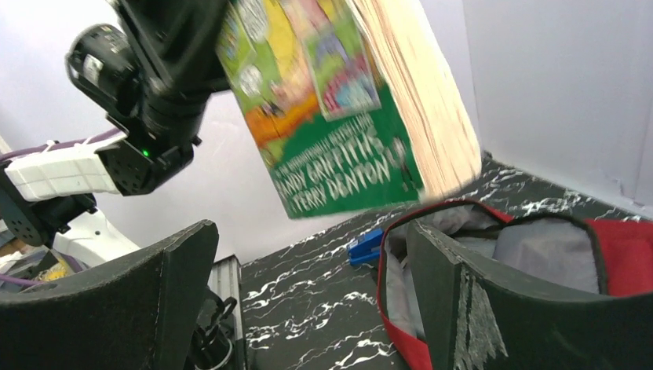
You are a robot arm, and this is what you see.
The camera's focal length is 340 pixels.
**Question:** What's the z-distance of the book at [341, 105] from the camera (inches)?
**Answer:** Approx. 6.1 in

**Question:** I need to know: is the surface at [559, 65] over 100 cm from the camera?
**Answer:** No

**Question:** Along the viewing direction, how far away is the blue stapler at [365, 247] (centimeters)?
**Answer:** Approx. 68.7 cm

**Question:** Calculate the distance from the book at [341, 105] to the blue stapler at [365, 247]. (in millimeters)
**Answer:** Approx. 561 mm

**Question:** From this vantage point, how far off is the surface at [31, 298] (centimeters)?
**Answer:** Approx. 6.0 cm

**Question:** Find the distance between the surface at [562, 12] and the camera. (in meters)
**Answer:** Approx. 0.600 m

